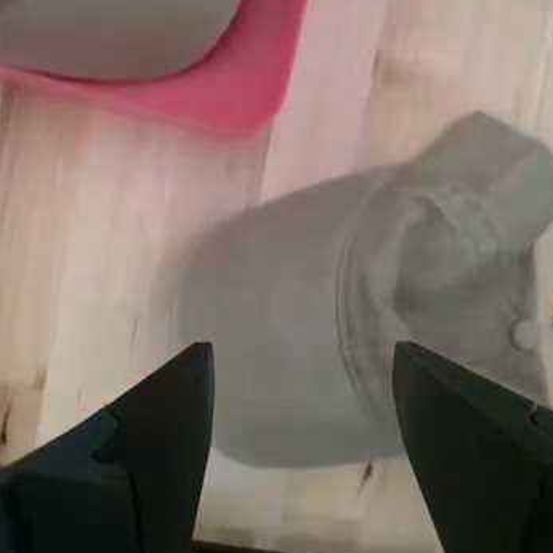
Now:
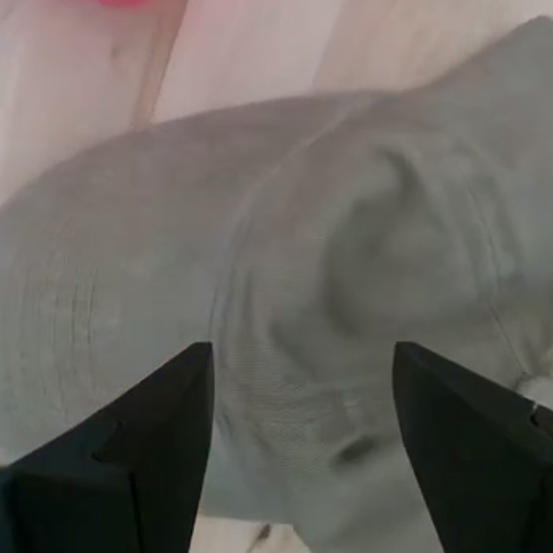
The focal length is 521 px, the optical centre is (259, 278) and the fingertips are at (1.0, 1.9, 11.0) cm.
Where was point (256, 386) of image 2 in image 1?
[381, 339]
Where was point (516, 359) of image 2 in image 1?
[507, 311]
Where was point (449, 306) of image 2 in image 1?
[466, 277]
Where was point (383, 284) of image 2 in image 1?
[429, 271]
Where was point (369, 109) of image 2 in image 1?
[395, 176]
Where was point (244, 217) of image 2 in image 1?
[343, 248]
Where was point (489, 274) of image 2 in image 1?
[485, 254]
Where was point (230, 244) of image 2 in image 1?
[339, 264]
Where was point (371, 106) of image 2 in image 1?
[395, 174]
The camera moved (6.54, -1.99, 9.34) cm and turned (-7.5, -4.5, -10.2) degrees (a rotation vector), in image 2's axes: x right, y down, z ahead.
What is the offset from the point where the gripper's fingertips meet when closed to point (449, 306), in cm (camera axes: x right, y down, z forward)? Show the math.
Same point in image 1: (466, 277)
Lens distortion: small
Corrected for the turn = (466, 277) rotated by (7.5, 4.5, 10.2) degrees = (519, 250)
Disparity in x = 519 - 449 = 70 px
Pixels from centre = 519 - 259 = 260 px
Depth = (focal length * move right - pixels from centre * move ahead) / disparity = (521 * 6.54 - 260 * 9.34) / 70 = (3407.34 - 2428.4) / 70 = 978.94 / 70 = 14.0 cm
Right of the camera = (x - centre x) * depth / focal length = (449 - 259) * 14.0 / 521 = 5.1 cm
Down from the camera = (y - centre y) * depth / focal length = (306 - 278) * 14.0 / 521 = 0.8 cm
Offset = (right, down, depth) - fingertips = (5.1, 0.8, 14.0) - (1.0, 1.9, 11.0) = (4.1, -1.1, 3.0) cm
Would the fingertips close on that exact spot? no
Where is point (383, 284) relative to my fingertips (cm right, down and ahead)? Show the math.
Same point in image 1: (429, 271)
Lens distortion: small
Corrected for the turn = (429, 271) rotated by (7.5, 4.5, 10.2) degrees = (481, 237)
Disparity in x = 481 - 383 = 98 px
Pixels from centre = 481 - 259 = 222 px
Depth = (focal length * move right - pixels from centre * move ahead) / disparity = (521 * 6.54 - 222 * 9.34) / 98 = (3407.34 - 2073.48) / 98 = 1333.86 / 98 = 13.6 cm
Right of the camera = (x - centre x) * depth / focal length = (383 - 259) * 13.6 / 521 = 3.2 cm
Down from the camera = (y - centre y) * depth / focal length = (284 - 278) * 13.6 / 521 = 0.2 cm
Offset = (right, down, depth) - fingertips = (3.2, 0.2, 13.6) - (1.0, 1.9, 11.0) = (2.2, -1.7, 2.6) cm
Would the fingertips close on that exact spot? no
